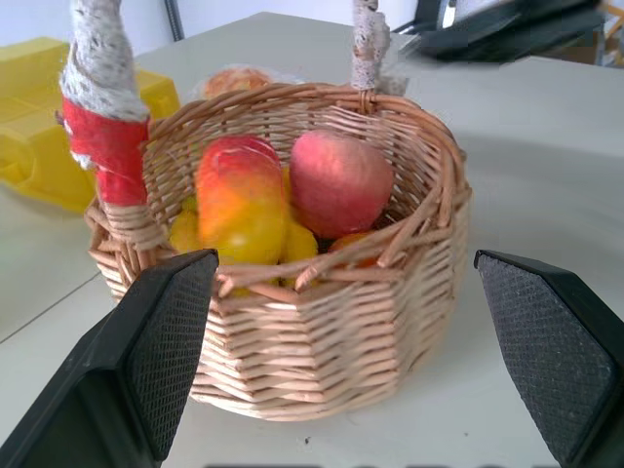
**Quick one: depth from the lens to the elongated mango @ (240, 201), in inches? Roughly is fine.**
about 7 in

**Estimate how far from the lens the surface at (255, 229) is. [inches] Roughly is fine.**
about 7 in

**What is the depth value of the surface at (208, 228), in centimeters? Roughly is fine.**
about 19 cm

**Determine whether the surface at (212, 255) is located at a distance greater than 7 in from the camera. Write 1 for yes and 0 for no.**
0

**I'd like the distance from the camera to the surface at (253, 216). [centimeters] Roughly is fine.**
about 19 cm

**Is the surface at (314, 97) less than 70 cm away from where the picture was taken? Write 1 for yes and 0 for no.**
1

